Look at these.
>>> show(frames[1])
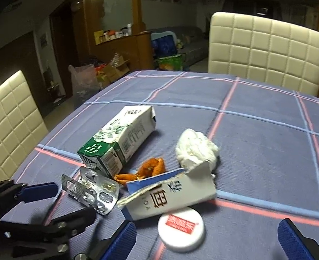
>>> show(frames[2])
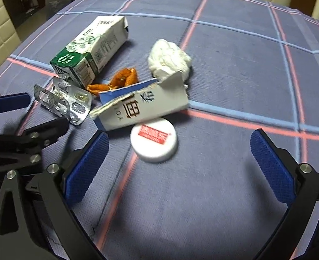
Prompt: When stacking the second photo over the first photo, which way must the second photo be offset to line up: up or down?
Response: Down

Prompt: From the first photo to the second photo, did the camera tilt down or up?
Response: Down

